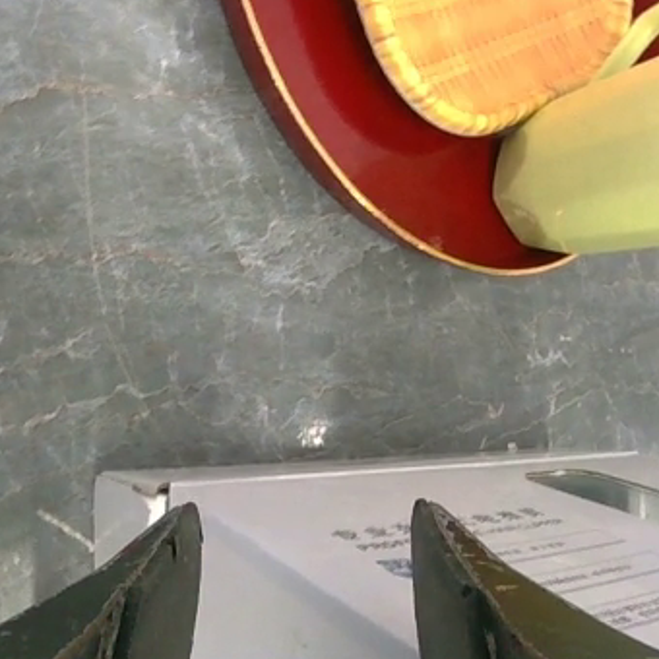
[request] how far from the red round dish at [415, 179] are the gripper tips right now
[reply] Around 26.1 cm, I'd say.
